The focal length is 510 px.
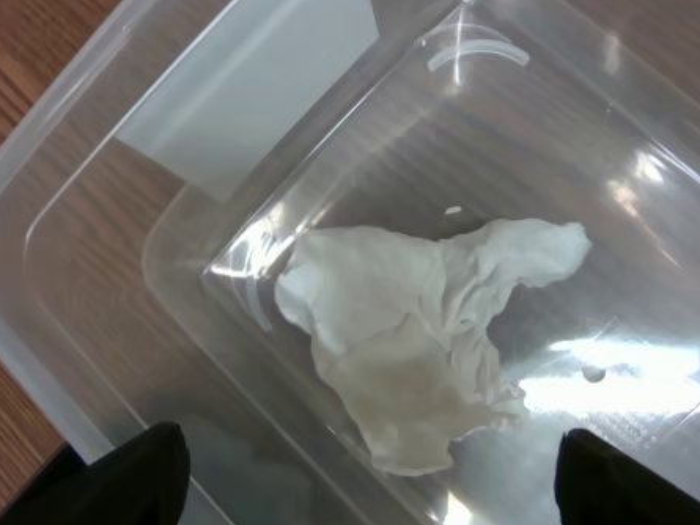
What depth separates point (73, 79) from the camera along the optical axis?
0.112 meters

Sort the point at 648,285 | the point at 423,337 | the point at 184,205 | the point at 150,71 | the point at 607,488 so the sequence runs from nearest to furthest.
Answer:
the point at 607,488 < the point at 150,71 < the point at 423,337 < the point at 648,285 < the point at 184,205

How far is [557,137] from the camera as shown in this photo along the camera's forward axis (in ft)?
0.646

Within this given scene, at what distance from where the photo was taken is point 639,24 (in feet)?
0.642

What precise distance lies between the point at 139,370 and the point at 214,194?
0.085 m

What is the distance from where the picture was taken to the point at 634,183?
7.50 inches

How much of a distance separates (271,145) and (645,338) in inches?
6.13

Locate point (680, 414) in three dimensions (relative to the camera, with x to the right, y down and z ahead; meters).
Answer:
(0.121, 0.056, 0.179)

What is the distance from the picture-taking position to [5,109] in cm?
24.0

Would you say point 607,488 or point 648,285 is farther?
point 648,285

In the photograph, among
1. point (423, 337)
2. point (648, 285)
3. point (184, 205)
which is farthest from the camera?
point (184, 205)

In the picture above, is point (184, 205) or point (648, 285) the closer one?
point (648, 285)

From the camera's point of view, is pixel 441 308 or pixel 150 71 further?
pixel 441 308

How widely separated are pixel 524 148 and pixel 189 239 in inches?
5.51

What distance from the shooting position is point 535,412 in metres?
0.188

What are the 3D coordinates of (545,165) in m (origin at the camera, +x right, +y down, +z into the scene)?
(0.076, -0.038, 0.196)

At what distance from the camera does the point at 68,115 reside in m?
0.117

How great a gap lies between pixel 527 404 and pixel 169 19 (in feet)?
0.552

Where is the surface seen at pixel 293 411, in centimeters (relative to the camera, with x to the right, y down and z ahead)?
(-2.2, 5.9, 20.2)

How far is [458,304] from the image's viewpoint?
0.504 ft

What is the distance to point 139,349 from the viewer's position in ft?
0.702

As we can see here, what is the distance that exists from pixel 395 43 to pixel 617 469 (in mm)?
181

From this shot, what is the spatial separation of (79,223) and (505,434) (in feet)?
0.636
